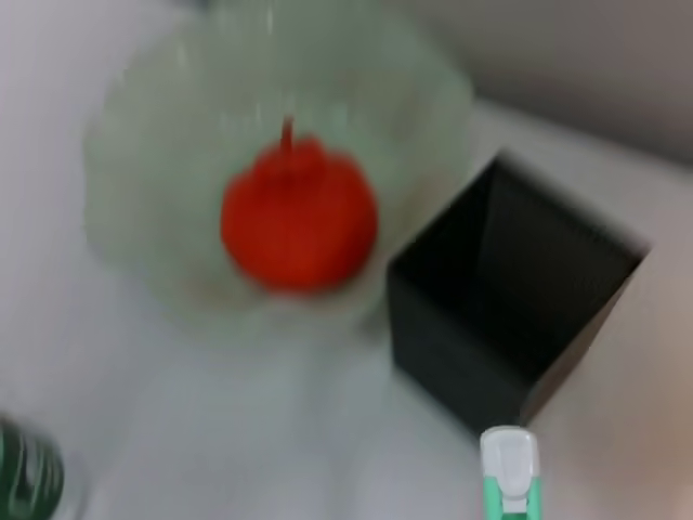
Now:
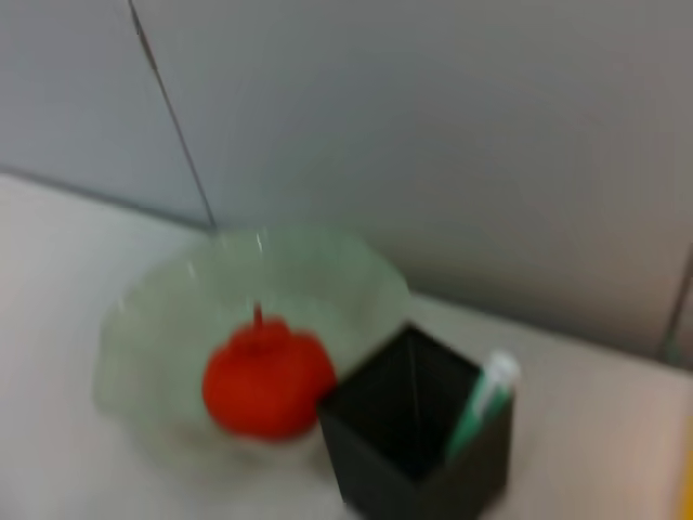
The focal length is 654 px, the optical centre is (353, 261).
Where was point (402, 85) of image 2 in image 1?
out of view
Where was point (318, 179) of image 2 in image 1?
out of view
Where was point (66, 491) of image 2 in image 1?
[66, 347]
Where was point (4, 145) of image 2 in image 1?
out of view
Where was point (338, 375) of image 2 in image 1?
[382, 214]
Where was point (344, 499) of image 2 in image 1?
[394, 362]
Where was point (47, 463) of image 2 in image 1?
[38, 314]
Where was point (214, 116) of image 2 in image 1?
out of view
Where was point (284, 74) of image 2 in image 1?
out of view
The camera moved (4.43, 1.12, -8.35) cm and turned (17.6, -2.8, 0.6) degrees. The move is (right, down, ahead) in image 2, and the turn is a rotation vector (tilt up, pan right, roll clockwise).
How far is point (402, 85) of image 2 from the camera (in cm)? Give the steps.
Same point in image 1: out of view, so can't triangulate
Estimated depth ≈ 41.1 cm
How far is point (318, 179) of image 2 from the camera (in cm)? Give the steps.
Same point in image 1: out of view, so can't triangulate
Estimated depth ≈ 50.9 cm
